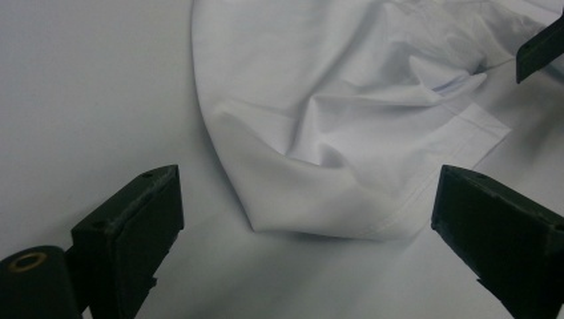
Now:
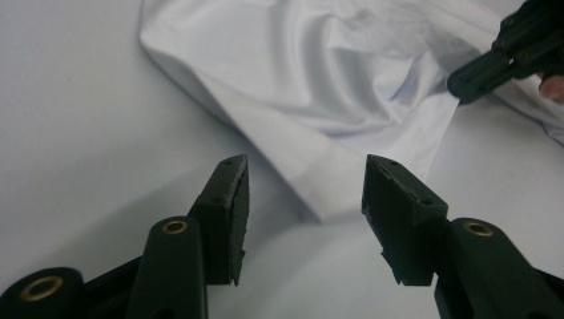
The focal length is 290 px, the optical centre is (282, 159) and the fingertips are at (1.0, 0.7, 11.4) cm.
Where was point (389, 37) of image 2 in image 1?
[445, 19]
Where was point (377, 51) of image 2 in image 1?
[433, 35]
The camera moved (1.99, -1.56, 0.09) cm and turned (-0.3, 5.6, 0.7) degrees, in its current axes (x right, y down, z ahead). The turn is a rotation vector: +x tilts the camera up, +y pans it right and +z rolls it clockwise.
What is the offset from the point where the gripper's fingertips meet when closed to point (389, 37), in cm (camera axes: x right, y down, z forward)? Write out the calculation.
Match in image 1: (445, 19)
Lens distortion: small, but the shift is too small to rely on once the turn is undone
Estimated depth: about 26.0 cm
Right of the camera = (x - centre x) * depth / focal length = (389 - 282) * 26.0 / 290 = 9.6 cm
Down from the camera = (y - centre y) * depth / focal length = (37 - 159) * 26.0 / 290 = -10.9 cm
Offset = (right, down, depth) - fingertips = (9.6, -10.9, 26.0) - (1.0, 0.7, 11.4) = (8.6, -11.6, 14.6) cm
Between the fingers? no
